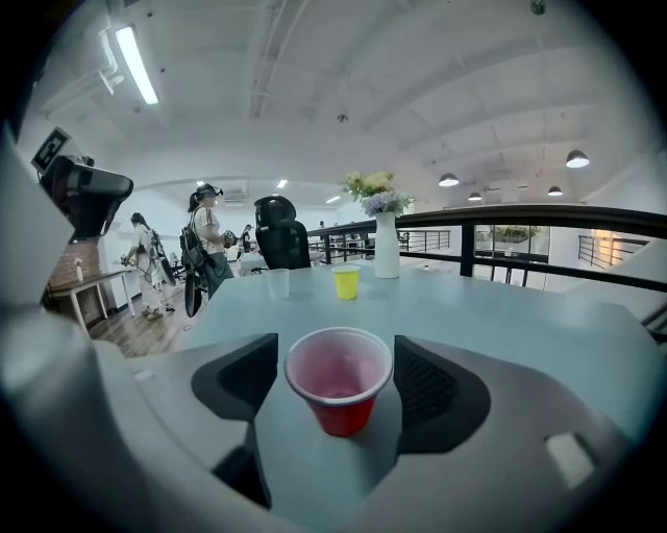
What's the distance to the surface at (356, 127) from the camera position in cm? Around 311.7 centimeters
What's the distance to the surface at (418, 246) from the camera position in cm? Around 497.1 centimeters
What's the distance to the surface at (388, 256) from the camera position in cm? Around 54.8 centimeters
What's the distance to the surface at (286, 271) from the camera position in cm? Around 43.4 centimeters
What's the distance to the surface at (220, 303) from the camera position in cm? Around 39.1 centimeters
